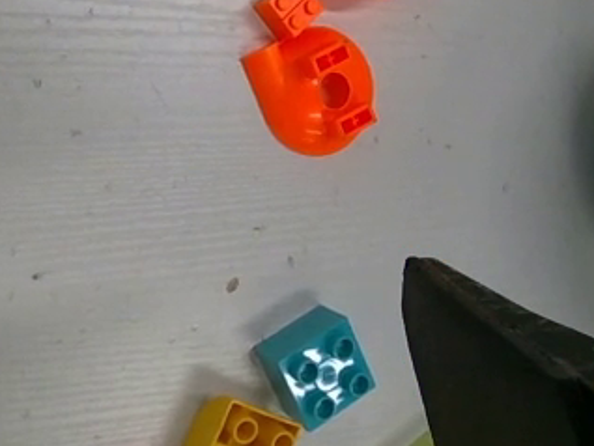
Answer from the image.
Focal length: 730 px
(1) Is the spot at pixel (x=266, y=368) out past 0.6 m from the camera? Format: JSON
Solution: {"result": false}
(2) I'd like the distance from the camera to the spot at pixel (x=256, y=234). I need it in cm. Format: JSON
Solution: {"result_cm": 26.8}
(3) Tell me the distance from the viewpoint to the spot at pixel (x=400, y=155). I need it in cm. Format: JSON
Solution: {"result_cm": 29.4}
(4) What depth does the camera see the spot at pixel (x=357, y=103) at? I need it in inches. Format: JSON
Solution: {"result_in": 10.5}
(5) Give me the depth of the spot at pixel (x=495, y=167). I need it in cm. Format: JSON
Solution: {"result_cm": 31.8}
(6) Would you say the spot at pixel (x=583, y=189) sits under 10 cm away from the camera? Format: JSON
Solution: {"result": false}
